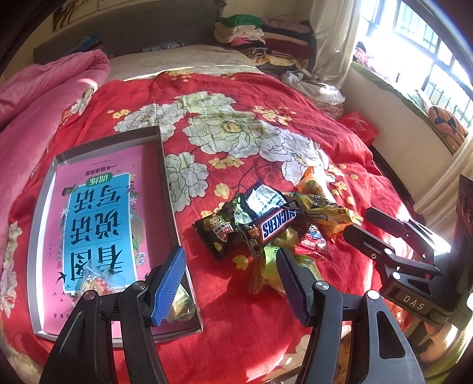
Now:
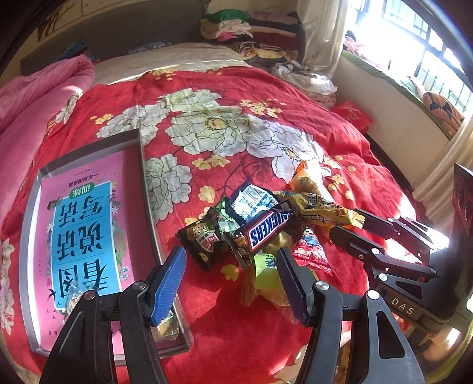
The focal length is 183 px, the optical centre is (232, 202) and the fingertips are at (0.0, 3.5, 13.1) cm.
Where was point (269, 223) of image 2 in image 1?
[279, 218]
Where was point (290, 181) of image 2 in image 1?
[298, 184]
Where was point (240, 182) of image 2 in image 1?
[253, 182]
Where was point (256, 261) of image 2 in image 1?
[265, 252]
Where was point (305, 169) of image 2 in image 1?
[312, 173]
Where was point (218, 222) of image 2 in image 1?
[233, 215]
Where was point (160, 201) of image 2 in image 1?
[178, 195]
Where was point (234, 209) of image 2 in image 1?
[248, 204]
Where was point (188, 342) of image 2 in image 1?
[200, 323]
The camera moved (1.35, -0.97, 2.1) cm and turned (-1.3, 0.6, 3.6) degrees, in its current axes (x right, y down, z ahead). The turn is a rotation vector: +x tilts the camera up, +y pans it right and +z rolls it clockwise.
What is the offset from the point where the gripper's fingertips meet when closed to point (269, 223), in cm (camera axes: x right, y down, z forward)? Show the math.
In image 1: (279, 218)
Lens distortion: small
Without the rotation = (279, 218) rotated by (1.3, -0.6, -3.6) degrees = (278, 211)
Disparity in y = 211 - 223 = -12 px
Pixels from centre = 211 - 202 = 9 px
Depth = (focal length * move down - pixels from centre * move ahead) / disparity = (183 * (-0.97) - 9 * 2.1) / (-12) = (-177.51 - 18.9) / (-12) = -196.41 / (-12) = 16.4 cm
Right of the camera = (x - centre x) * depth / focal length = (269 - 232) * 16.4 / 183 = 3.3 cm
Down from the camera = (y - centre y) * depth / focal length = (223 - 202) * 16.4 / 183 = 1.9 cm
From the fingertips = (right, down, depth) - fingertips = (3.3, 1.9, 16.4) - (0.0, 3.5, 13.1) = (3.3, -1.6, 3.3) cm
If I closed now, would that point be between the fingertips? no
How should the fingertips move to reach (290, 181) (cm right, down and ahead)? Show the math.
In image 1: (298, 184)
Lens distortion: small
Without the rotation = (298, 184) rotated by (1.3, -0.6, -3.6) degrees = (295, 176)
Disparity in x = 295 - 290 = 5 px, too small to triangulate
Depth by eye ≈ 22.7 cm
Right of the camera ≈ 7.5 cm
Down from the camera ≈ -2.7 cm
From the fingertips = (right, down, depth) - fingertips = (7.5, -2.7, 22.7) - (0.0, 3.5, 13.1) = (7.5, -6.2, 9.6) cm
If I closed now, would that point be between the fingertips? no
